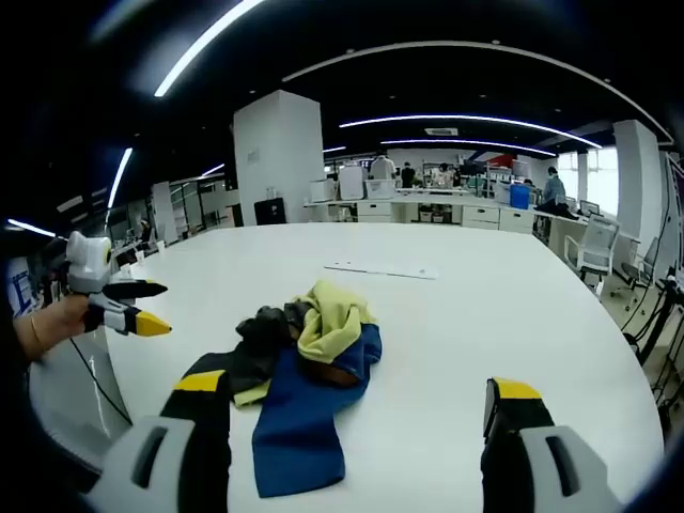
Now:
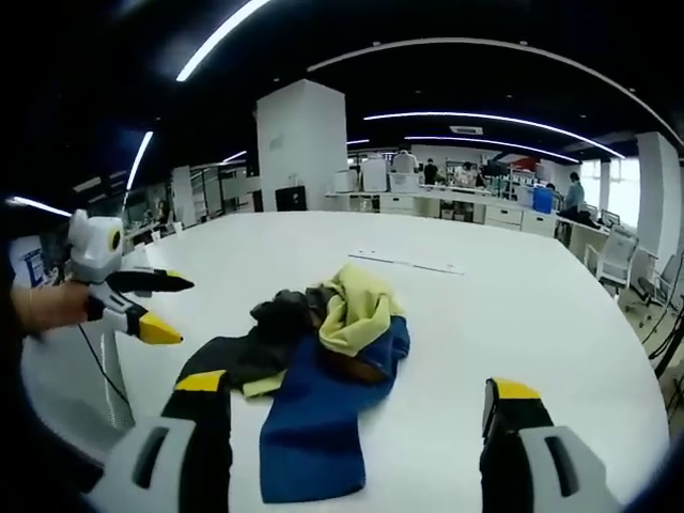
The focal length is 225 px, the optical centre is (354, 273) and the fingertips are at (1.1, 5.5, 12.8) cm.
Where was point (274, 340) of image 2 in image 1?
[258, 353]
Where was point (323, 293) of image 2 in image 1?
[300, 307]
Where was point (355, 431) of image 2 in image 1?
[333, 429]
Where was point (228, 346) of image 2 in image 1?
[218, 361]
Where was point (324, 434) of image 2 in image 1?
[307, 434]
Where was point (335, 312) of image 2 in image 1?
[311, 325]
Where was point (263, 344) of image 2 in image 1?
[249, 357]
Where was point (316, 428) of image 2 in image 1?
[300, 428]
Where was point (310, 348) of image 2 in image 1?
[290, 359]
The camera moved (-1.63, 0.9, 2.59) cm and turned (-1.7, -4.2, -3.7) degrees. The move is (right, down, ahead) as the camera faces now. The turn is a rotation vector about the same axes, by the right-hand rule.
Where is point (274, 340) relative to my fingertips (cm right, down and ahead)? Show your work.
Same point in image 1: (258, 353)
Lens distortion: too large to triangulate
Depth by eye: about 24.4 cm
Right of the camera: about -9.4 cm
Down from the camera: about 7.8 cm
From the fingertips = (right, down, depth) - fingertips = (-9.4, 7.8, 24.4) - (1.1, 5.5, 12.8) = (-10.5, 2.3, 11.6) cm
Would closing now pinch that exact spot? no
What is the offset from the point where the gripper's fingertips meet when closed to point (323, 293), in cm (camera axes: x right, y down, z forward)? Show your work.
Same point in image 1: (300, 307)
Lens distortion: small
Corrected for the turn = (300, 307) rotated by (1.7, 4.2, 3.7) degrees = (316, 297)
Disparity in x = 316 - 323 = -7 px, too small to triangulate
Depth by eye: about 28.5 cm
Right of the camera = (x - centre x) * depth / focal length = (323 - 354) * 28.5 / 225 = -3.9 cm
Down from the camera = (y - centre y) * depth / focal length = (293 - 273) * 28.5 / 225 = 2.5 cm
From the fingertips = (right, down, depth) - fingertips = (-3.9, 2.5, 28.5) - (1.1, 5.5, 12.8) = (-5.0, -3.0, 15.7) cm
Would closing now pinch that exact spot? no
